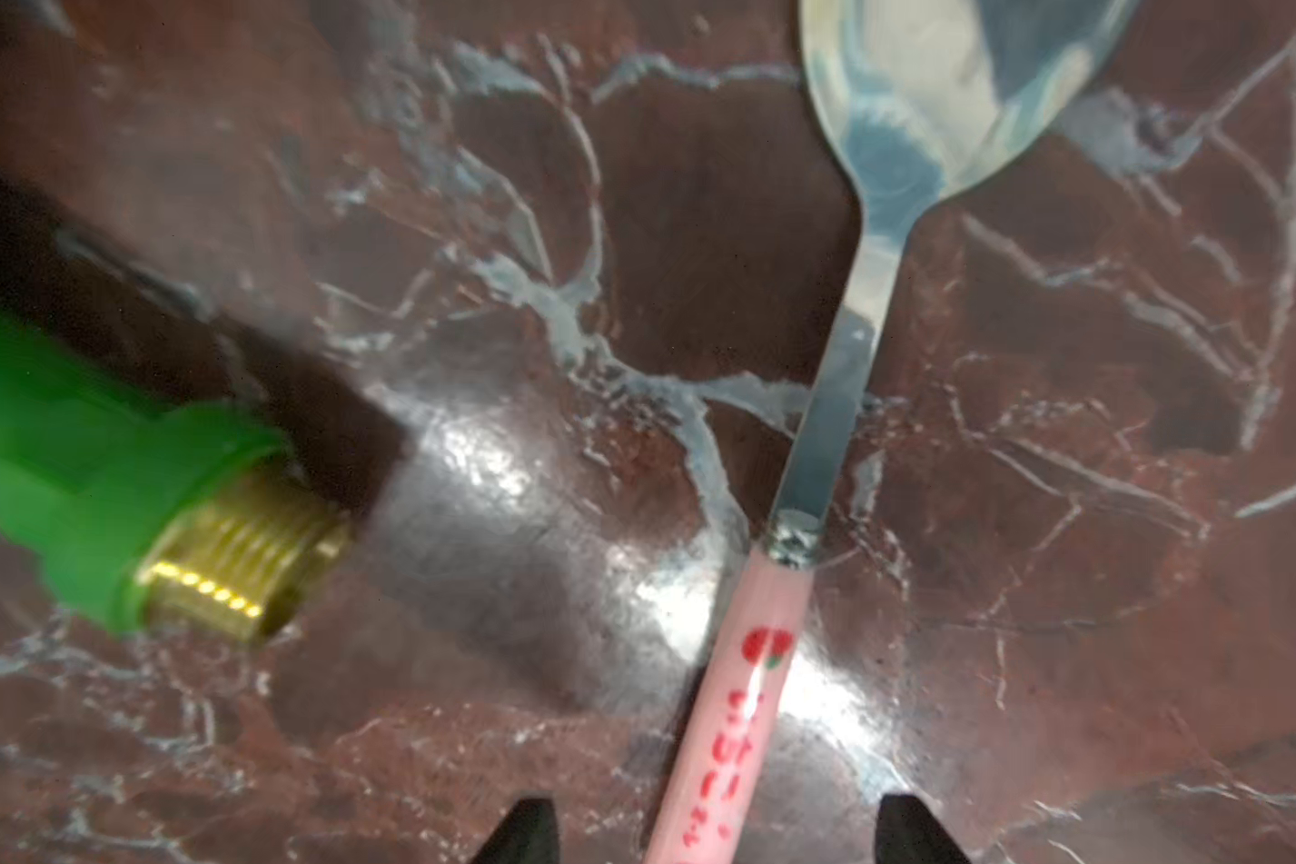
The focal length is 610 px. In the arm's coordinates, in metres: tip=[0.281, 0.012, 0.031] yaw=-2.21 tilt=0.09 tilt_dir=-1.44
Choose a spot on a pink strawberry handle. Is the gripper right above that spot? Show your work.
Pink strawberry handle: at (701, 816)
Where the gripper would land: (714, 789)
Gap right in the image: about -0.002 m
Gap up in the image: about -0.006 m
Image right, in the arm's axes = (cos(yaw), sin(yaw)) = (cos(-2.21), sin(-2.21)) = (-0.597, -0.803)
Image up, in the arm's axes = (-sin(yaw), cos(yaw)) = (0.803, -0.597)
Move = gap right * image right + gap up * image up = -0.002 * (-0.597, -0.803) + (-0.006) * (0.803, -0.597) = (-0.004, 0.005) m
Target = tip + move = (0.281, 0.012) + (-0.004, 0.005) = (0.277, 0.017) m
Length of the move = sqrt((-0.004)^2 + 0.005^2) = 0.006 m
Lined up (within 0.02 m)? 0.006 < 0.02, so yes
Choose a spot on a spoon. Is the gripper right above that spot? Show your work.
Spoon: at (974, 74)
Where the gripper would land: (714, 789)
Gap right in the image: about 0.027 m
Gap up in the image: about 0.094 m
Image right, in the arm's axes = (cos(yaw), sin(yaw)) = (cos(-2.21), sin(-2.21)) = (-0.597, -0.803)
Image up, in the arm's axes = (-sin(yaw), cos(yaw)) = (0.803, -0.597)
Move = gap right * image right + gap up * image up = 0.027 * (-0.597, -0.803) + 0.094 * (0.803, -0.597) = (0.059, -0.078) m
Target = tip + move = (0.281, 0.012) + (0.059, -0.078) = (0.340, -0.066) m
Length of the move = sqrt(0.059^2 + (-0.078)^2) = 0.098 m
Lined up (within 0.02 m)? 0.098 >= 0.02, so no
